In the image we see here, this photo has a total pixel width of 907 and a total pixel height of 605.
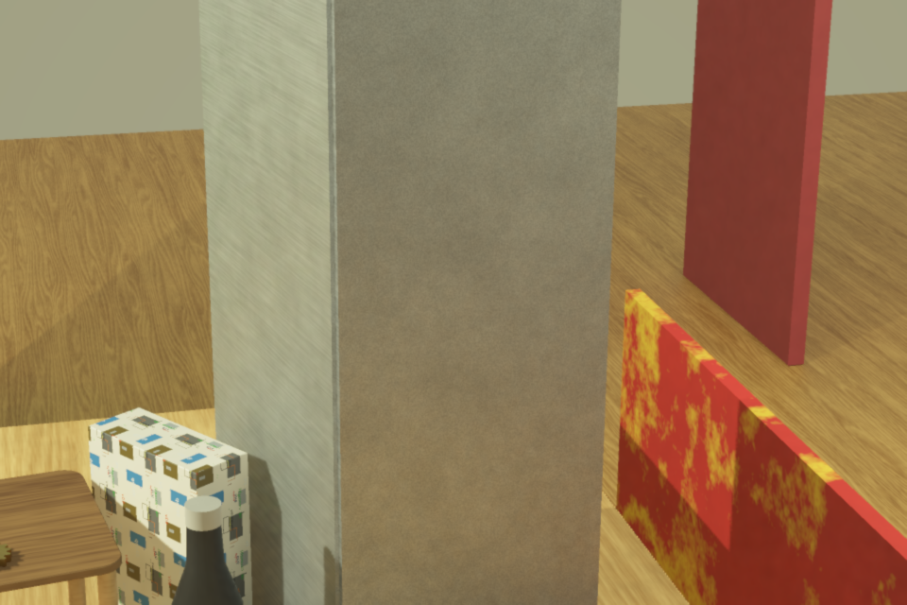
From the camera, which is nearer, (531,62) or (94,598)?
(531,62)

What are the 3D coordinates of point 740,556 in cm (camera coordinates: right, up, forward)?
(32.4, -28.6, 203.9)

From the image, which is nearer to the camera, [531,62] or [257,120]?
[531,62]

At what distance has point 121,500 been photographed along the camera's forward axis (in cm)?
167.0

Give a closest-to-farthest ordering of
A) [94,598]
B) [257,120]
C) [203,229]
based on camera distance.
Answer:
[257,120] → [94,598] → [203,229]

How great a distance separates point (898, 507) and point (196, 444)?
2109 mm

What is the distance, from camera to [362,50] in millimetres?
1357

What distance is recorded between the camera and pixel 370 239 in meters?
1.410

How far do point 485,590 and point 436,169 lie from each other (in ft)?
1.264

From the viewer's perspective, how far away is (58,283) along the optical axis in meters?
4.611

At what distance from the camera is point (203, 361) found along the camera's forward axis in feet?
13.480

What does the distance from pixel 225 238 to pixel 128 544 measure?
0.300 metres

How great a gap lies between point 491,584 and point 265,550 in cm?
23.4

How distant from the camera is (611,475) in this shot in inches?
139.87

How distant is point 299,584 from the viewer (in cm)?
159.3

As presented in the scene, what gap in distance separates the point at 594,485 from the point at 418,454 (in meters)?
0.180

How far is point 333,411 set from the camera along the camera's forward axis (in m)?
1.451

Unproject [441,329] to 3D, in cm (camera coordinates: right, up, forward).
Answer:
(-1.0, -2.2, 146.3)

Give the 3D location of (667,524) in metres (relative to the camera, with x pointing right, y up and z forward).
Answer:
(0.268, -0.278, 2.263)

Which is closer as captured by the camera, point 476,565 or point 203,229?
point 476,565

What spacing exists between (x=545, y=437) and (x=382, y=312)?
0.665 feet

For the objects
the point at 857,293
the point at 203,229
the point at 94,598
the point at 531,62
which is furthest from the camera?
the point at 203,229

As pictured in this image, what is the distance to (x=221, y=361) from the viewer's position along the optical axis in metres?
1.716
